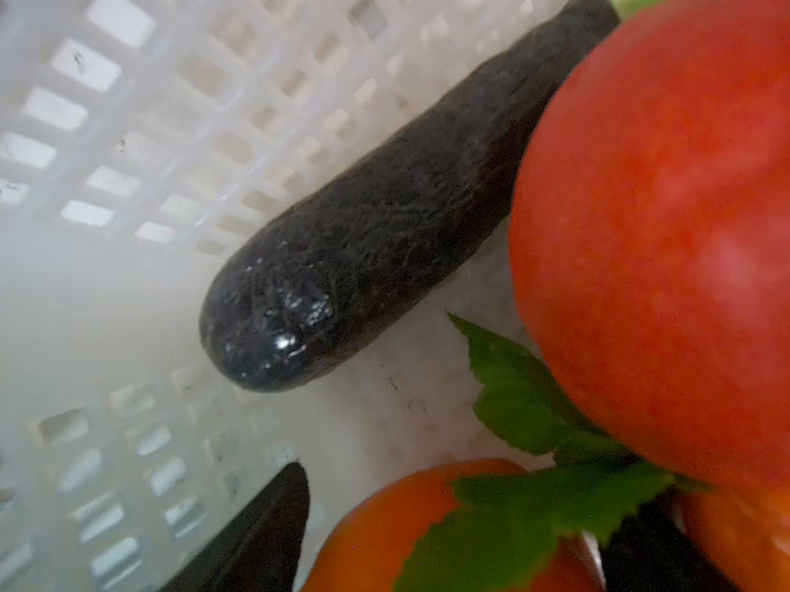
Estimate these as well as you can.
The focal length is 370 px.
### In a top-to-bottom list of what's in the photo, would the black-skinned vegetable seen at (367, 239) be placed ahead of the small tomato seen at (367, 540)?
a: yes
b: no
a

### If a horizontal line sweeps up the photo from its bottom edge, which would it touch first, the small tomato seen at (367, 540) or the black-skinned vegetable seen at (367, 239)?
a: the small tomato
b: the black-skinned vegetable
a

